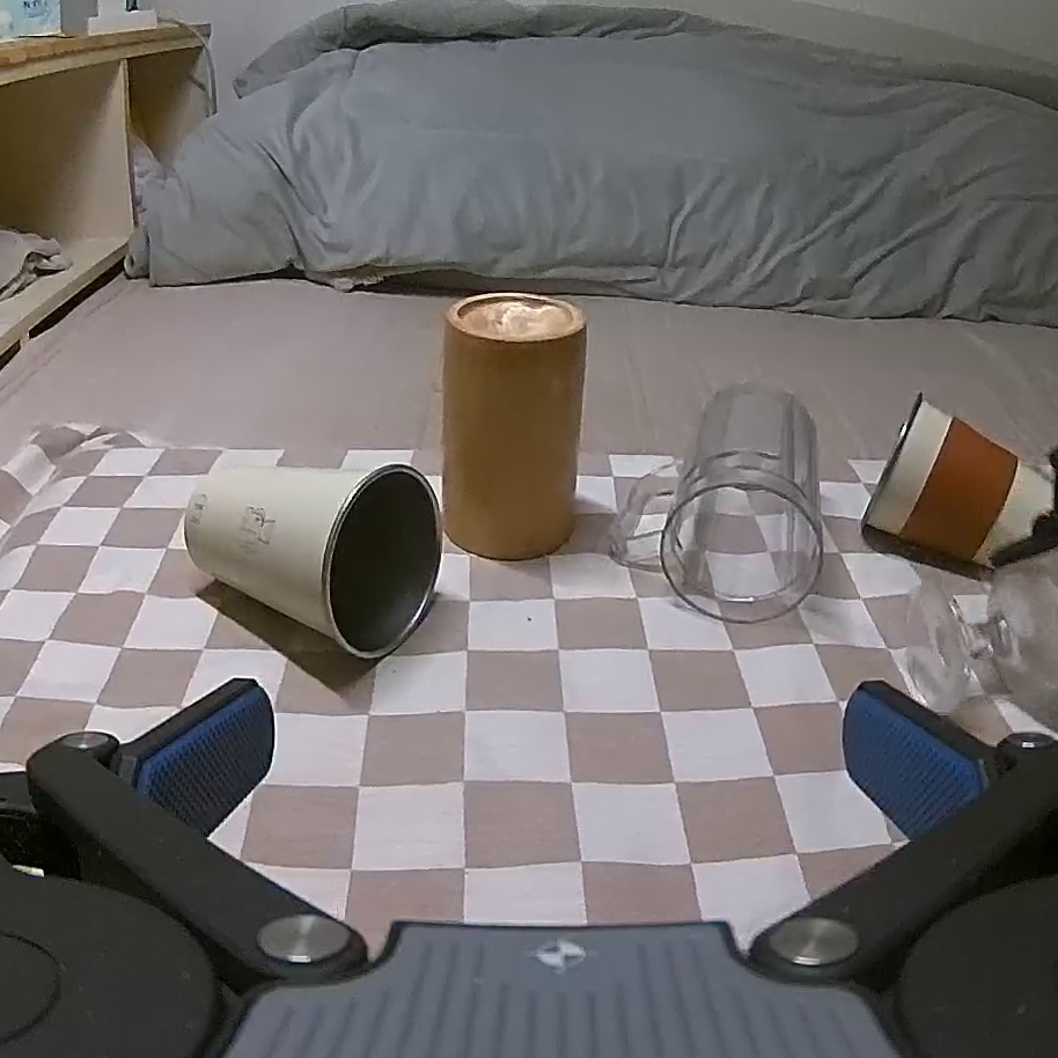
Prompt: Which side edge of the image is the tan cylinder at column 515, row 424 not nearer to than the cream metal tumbler, left or right?
Response: left

Prompt: Which direction, left or right as seen by the camera, moves the tan cylinder at column 515, row 424 horizontally farther from the cream metal tumbler?
Response: right

